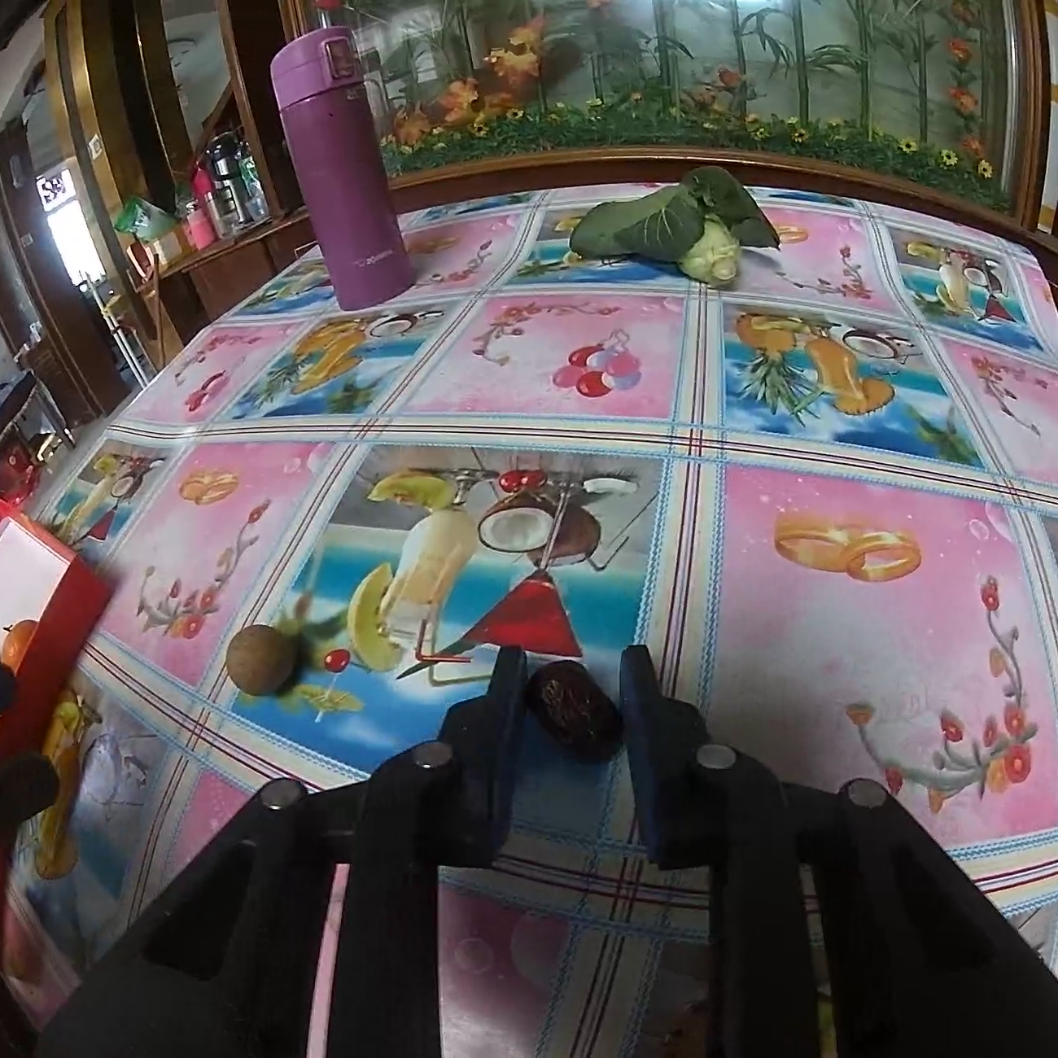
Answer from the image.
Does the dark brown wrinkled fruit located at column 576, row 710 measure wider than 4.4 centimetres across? no
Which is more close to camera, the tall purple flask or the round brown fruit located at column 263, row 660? round brown fruit
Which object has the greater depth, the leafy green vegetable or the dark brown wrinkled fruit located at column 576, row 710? leafy green vegetable
